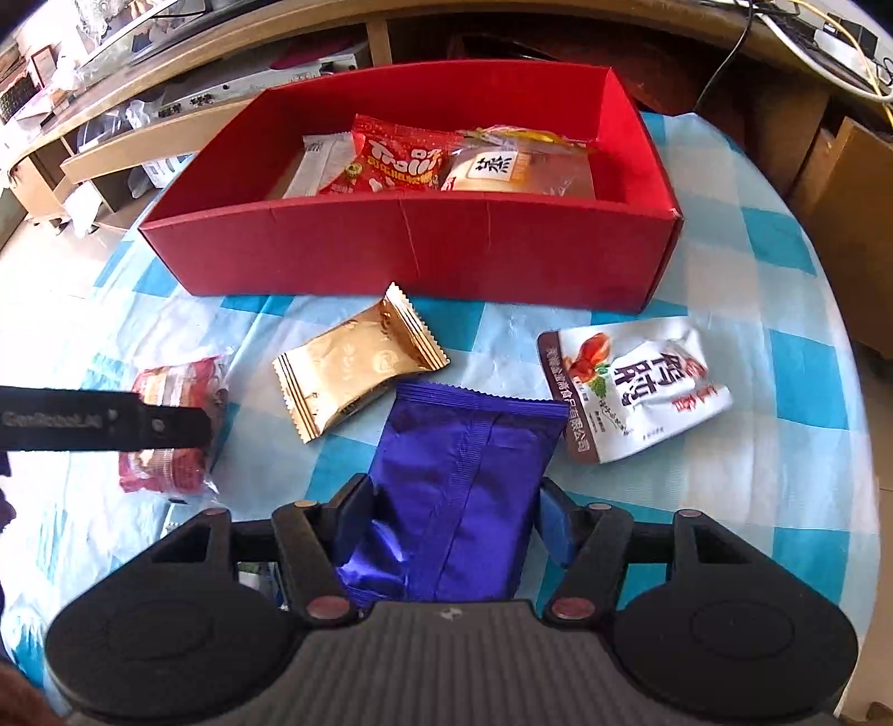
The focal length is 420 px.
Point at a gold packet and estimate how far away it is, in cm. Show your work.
Position in the image: (357, 368)
Edges: (284, 400), (424, 323)
Size in the image = √((424 - 284)² + (400 - 323)²) = 160 px
Physical size ≈ 7.9 cm
Distance from the camera = focal length · physical size / size in the image = 420 · 7.9 / 160 = 20.7 cm
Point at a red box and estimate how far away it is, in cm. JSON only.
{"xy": [407, 246], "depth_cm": 18.3}
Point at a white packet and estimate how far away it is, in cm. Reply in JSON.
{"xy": [637, 385], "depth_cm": 17.0}
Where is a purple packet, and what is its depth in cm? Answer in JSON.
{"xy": [462, 469], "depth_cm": 13.7}
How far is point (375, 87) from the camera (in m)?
0.260
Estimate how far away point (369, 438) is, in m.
0.187
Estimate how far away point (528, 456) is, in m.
0.136
